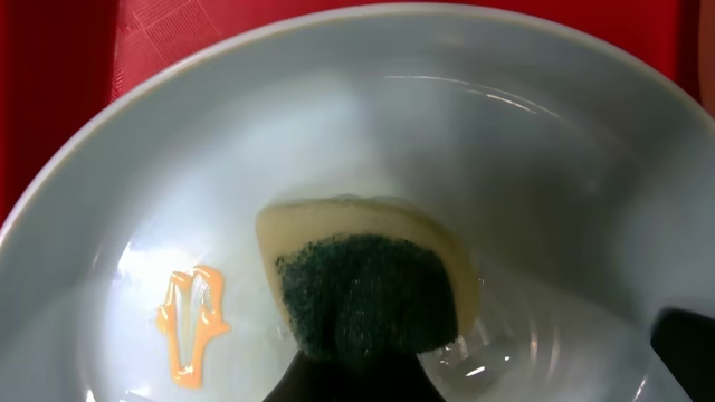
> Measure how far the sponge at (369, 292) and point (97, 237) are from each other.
63 millimeters
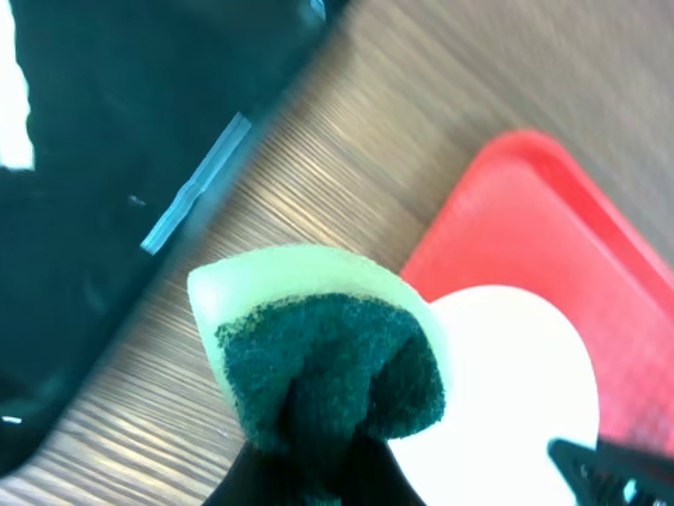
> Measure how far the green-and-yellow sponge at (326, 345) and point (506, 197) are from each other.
247 millimeters
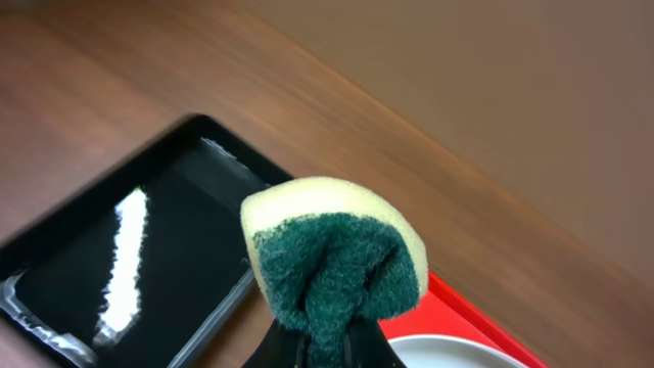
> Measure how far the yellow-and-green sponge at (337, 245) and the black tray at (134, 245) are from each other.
343 millimeters
